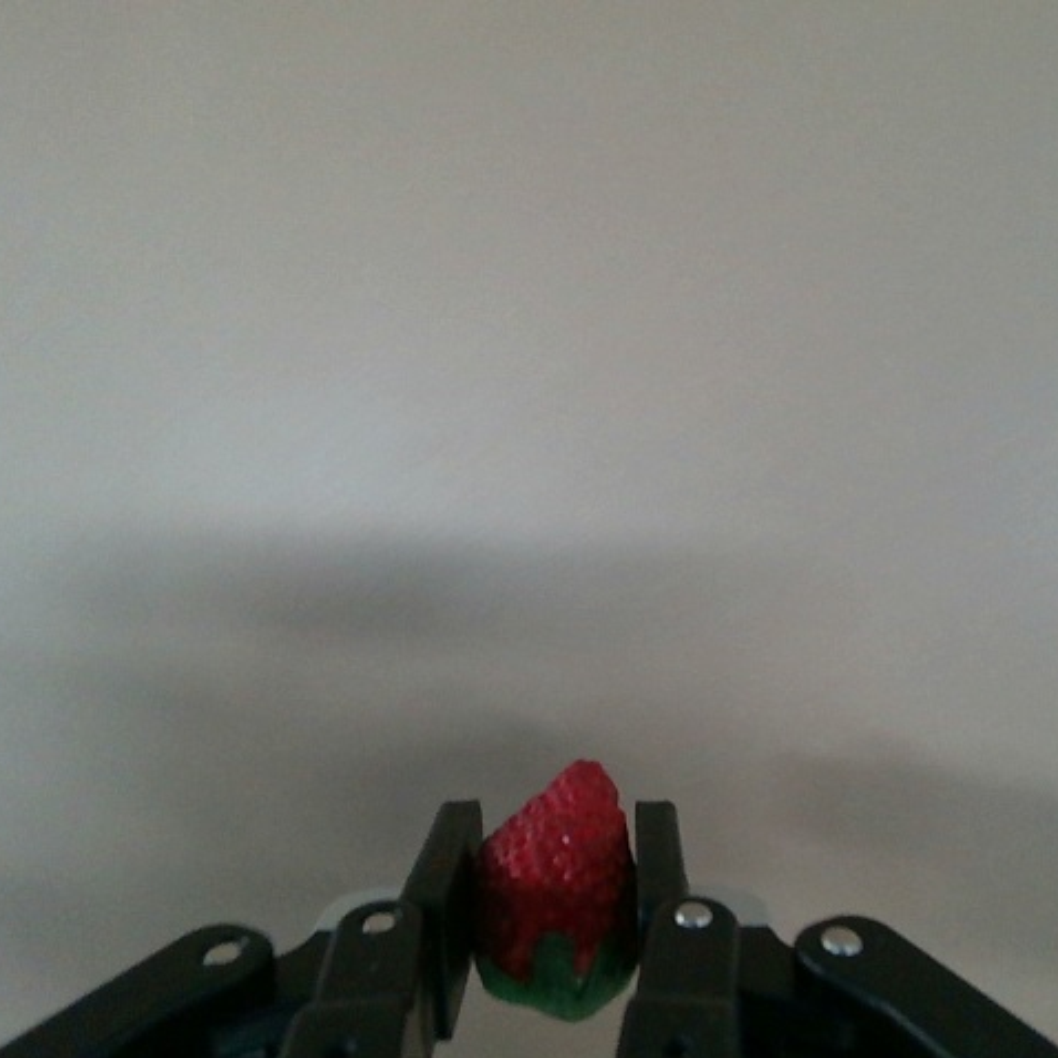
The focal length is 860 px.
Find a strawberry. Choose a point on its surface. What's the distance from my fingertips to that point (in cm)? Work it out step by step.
Where the fingertips would meet: at (557, 846), depth ≈ 16.4 cm
Strawberry: at (556, 868), depth ≈ 13.3 cm
Ahead = object depth - fingertip depth = 13.3 - 16.4 = -3.1 cm
Right of the fingertips ≈ 0.2 cm
Down from the fingertips ≈ -0.8 cm
Distance = √(ahead² + right² + down²) = √((-3.1)² + 0.2² + (-0.8)²) = 3.2 cm
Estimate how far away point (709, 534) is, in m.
0.255
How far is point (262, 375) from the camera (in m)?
0.304
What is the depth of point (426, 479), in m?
0.284
